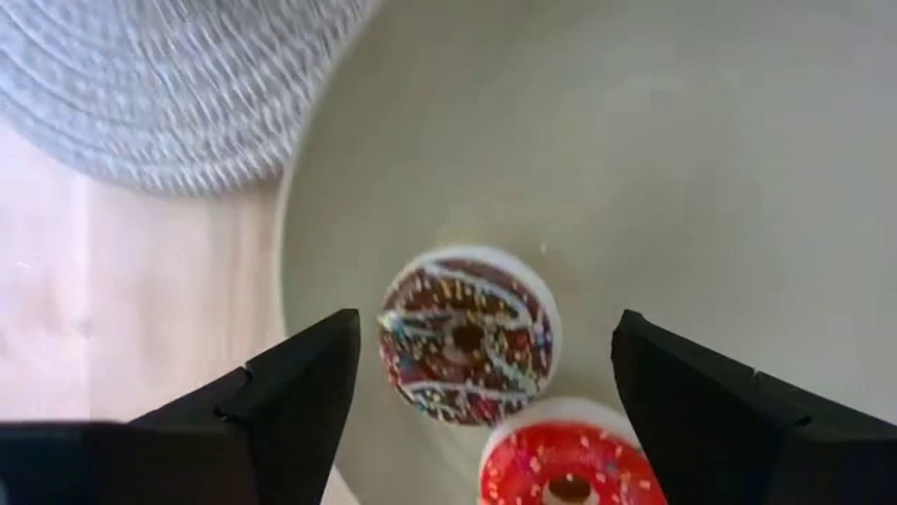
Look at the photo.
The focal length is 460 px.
### farther from the fingertips — the red donut at column 569, row 470 or the tan plate at column 701, row 167?
the tan plate

### Would a person carrying the tan plate at column 701, row 167 over to the sprinkled brown donut at column 466, row 337 have to move it toward the right or the left side of the photo?
left

### Ignoring left and right, is the sprinkled brown donut at column 466, row 337 up or down from the tan plate at column 701, row 167 in the picture?
down

